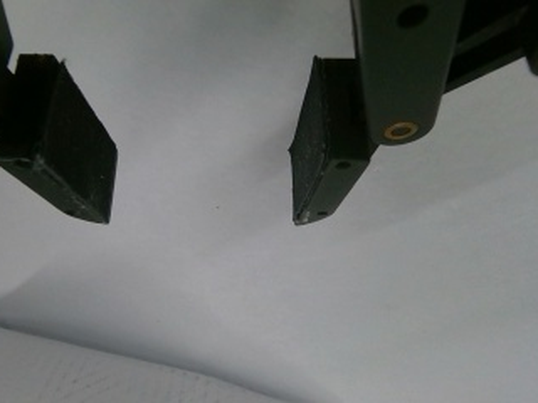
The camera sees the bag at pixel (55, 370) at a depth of 18 centimetres.
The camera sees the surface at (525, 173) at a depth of 13 centimetres.
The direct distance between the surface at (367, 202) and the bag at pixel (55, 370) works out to 18 centimetres.
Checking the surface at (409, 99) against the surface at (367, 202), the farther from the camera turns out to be the surface at (367, 202).
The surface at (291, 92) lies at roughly 13 centimetres from the camera.
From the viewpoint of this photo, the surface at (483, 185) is 13 centimetres away.
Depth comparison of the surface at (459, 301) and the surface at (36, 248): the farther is the surface at (36, 248).
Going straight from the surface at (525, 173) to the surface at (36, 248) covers 22 centimetres.
